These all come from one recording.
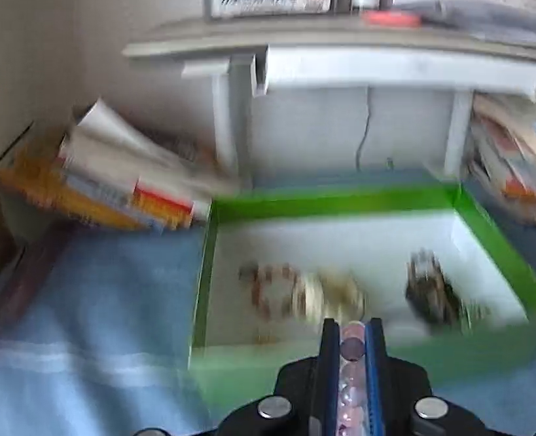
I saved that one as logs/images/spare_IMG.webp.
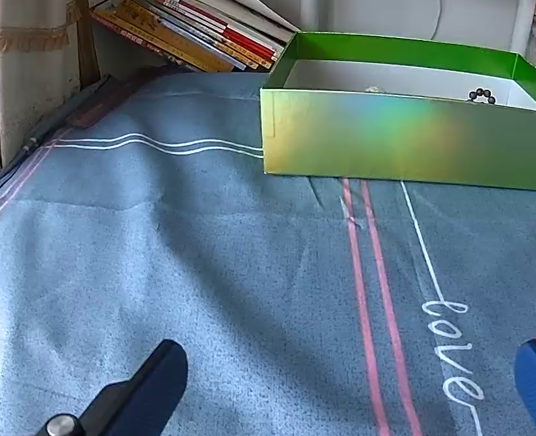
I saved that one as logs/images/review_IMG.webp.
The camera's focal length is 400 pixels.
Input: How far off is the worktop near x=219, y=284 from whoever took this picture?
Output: 23.2 cm.
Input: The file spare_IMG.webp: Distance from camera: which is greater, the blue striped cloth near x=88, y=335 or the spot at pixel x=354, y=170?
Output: The spot at pixel x=354, y=170.
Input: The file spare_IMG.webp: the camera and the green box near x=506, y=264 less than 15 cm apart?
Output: No.
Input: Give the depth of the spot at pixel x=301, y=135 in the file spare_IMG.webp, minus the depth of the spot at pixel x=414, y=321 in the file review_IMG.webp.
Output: 41.4 cm.
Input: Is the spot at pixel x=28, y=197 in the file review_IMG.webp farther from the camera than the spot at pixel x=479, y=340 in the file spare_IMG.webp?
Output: Yes.
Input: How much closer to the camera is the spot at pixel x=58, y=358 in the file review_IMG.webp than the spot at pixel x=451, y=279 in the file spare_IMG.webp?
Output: 18.2 cm.
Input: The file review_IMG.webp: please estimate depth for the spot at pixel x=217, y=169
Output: 33.4 cm.
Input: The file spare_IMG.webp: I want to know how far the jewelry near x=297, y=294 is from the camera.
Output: 35.0 cm.
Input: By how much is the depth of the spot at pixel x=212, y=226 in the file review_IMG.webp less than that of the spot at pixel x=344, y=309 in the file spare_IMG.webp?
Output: 5.9 cm.
